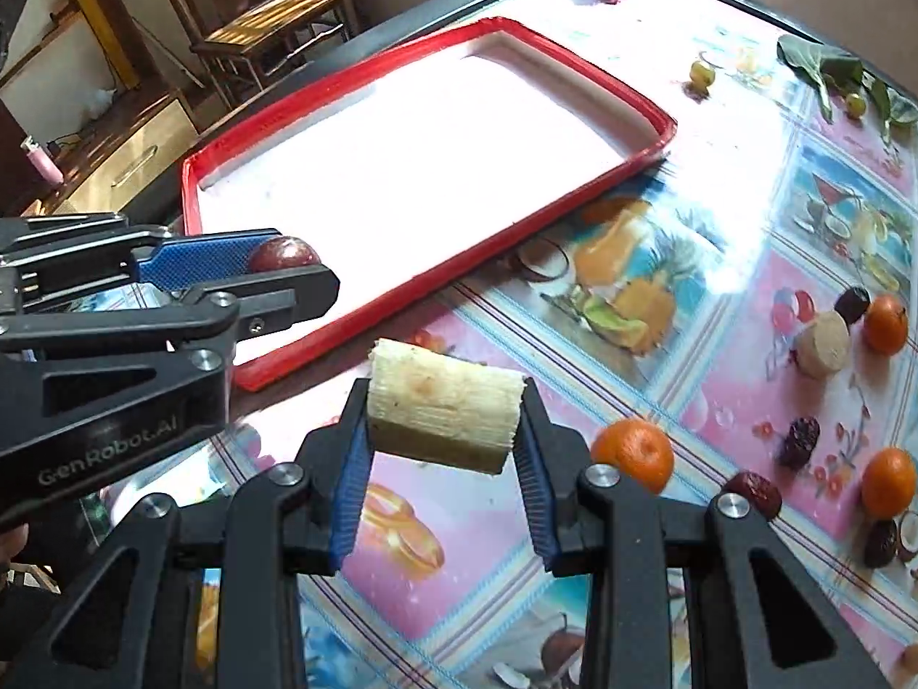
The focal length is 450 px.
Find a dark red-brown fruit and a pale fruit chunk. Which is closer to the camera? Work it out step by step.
Dark red-brown fruit: pixel (282, 252), depth ≈ 14.1 cm
Pale fruit chunk: pixel (431, 406), depth ≈ 9.6 cm
Depths: 9.6 < 14.1
Closer: pale fruit chunk
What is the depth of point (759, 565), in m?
0.048
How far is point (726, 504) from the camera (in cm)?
6.1
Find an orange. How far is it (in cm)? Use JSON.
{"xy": [633, 445], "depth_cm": 14.6}
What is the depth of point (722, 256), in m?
0.212
